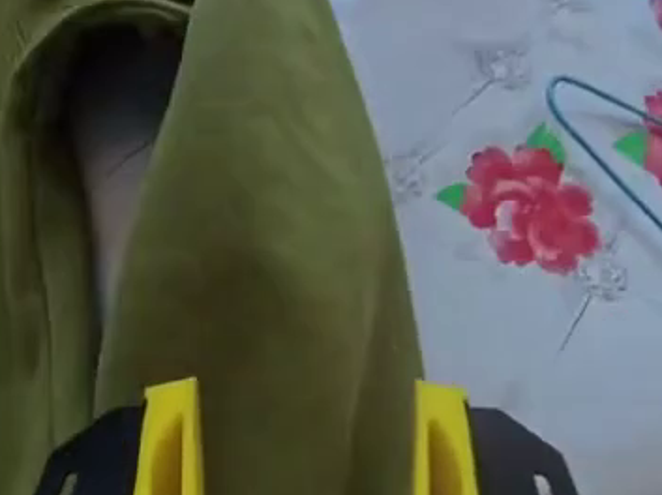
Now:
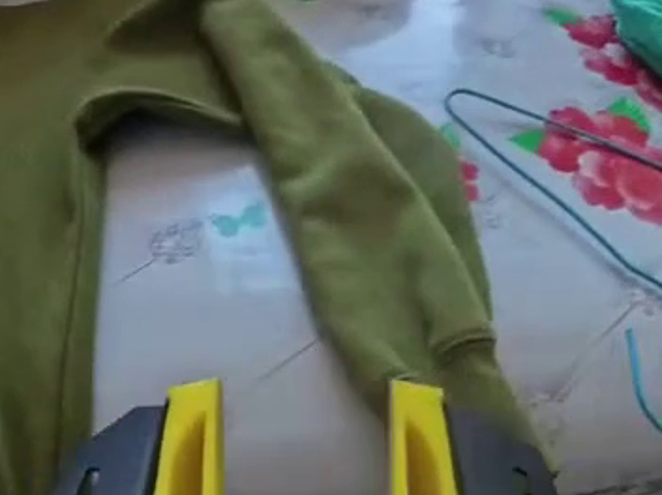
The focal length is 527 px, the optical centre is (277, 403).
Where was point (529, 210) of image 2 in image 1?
[652, 259]
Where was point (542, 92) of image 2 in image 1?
[630, 70]
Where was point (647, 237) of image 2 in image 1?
out of view
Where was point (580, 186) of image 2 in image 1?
out of view
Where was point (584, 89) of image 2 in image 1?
out of view
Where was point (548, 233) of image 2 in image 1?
out of view
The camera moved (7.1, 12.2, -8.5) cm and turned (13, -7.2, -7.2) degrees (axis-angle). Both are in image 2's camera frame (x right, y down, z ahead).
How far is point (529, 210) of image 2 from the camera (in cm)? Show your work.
In image 1: (652, 259)
Lens distortion: too large to triangulate
Estimated depth ~ 30.0 cm
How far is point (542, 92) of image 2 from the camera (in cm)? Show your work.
In image 1: (630, 70)
Lens distortion: too large to triangulate
Estimated depth ~ 34.5 cm
